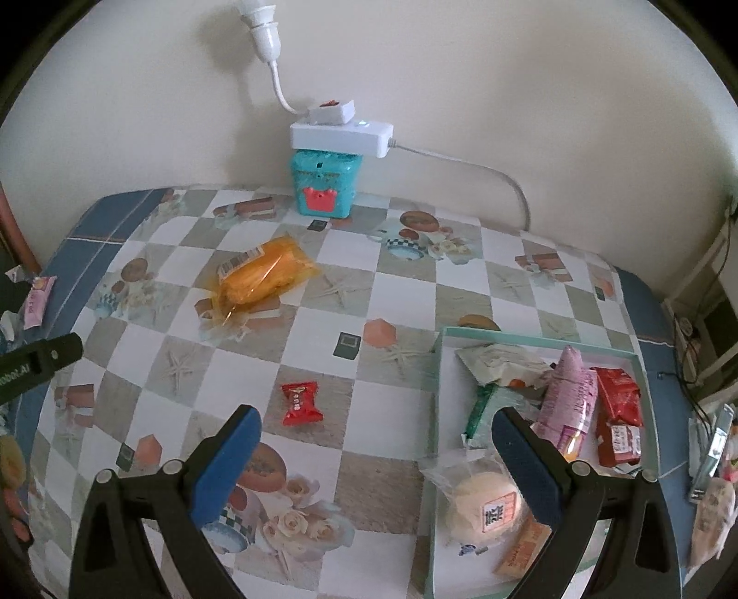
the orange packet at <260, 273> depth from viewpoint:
24 cm
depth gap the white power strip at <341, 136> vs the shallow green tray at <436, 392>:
4 cm
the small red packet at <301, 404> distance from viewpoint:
20 cm
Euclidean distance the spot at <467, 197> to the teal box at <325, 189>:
21 cm
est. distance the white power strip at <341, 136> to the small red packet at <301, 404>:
27 cm
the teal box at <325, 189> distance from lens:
30 cm
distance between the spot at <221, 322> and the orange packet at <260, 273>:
6 cm
